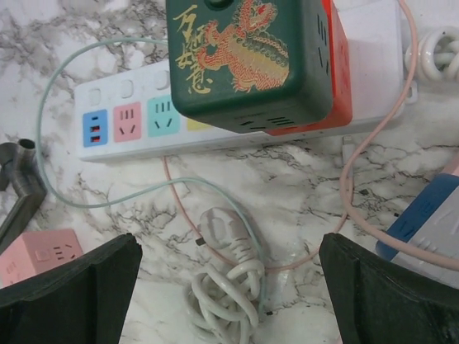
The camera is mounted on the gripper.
> Please report the left/right offset of the pink cube socket at pixel (36, 252) from the gripper. Measure in cm. Count left as positive.
20.5
> How far must the jaws travel forward to reach the level of the white power strip at pixel (128, 119) (cm)?
16.6
> Would you say the white power strip at pixel (128, 119) is left or right of the gripper?
left
> how far ahead along the gripper direction is the pink cube socket at pixel (36, 252)
Measure in cm.
9.1
